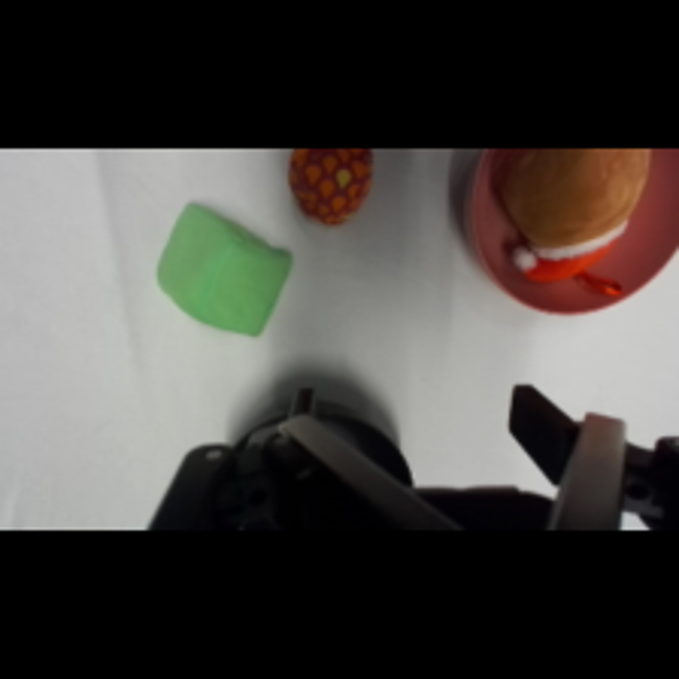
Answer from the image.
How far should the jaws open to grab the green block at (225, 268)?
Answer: 10.1 centimeters
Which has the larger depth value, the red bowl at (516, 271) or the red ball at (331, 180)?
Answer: the red bowl
